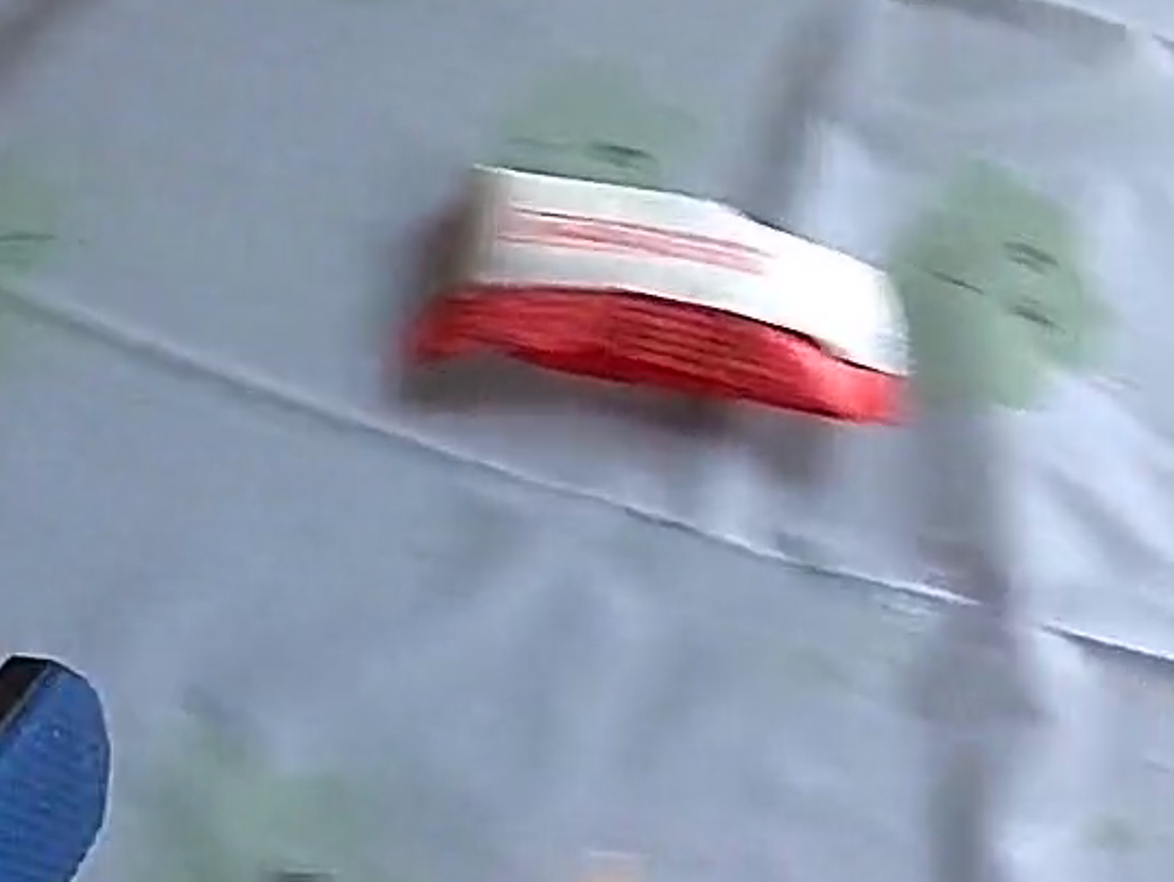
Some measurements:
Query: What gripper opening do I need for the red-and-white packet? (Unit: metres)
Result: 0.039 m
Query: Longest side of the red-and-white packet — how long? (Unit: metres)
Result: 0.088 m
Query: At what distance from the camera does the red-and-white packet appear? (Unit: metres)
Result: 0.251 m
